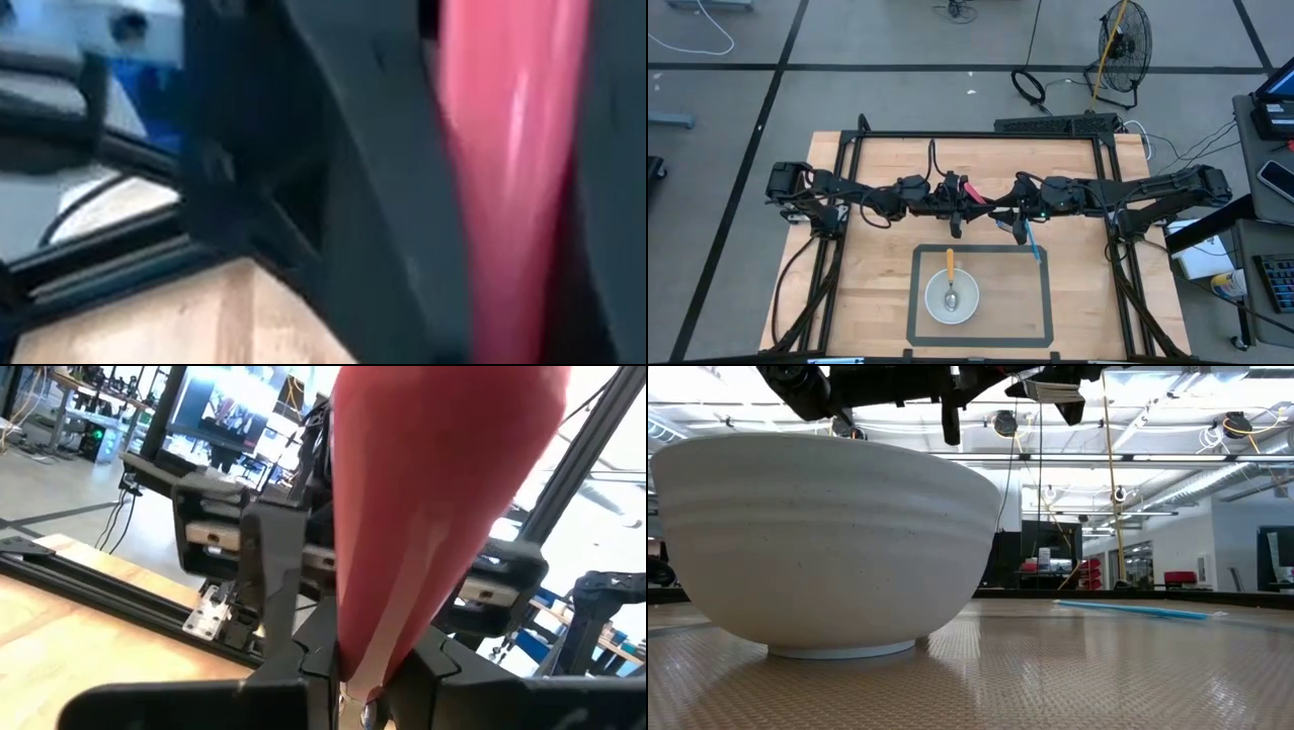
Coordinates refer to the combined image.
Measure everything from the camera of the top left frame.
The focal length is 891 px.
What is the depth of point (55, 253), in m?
0.662
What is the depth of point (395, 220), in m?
0.087
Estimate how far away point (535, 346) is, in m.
0.096
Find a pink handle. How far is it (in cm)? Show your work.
Pixel: (496, 315)
Endpoints: (439, 102), (575, 117)
Span in the image = sqrt((575 - 439)^2 + (117 - 102)^2) = 137 px
Actual span: about 1.5 cm
Distance = focal length * actual span / span in the image = 891 * 1.5 / 137 = 9.8 cm
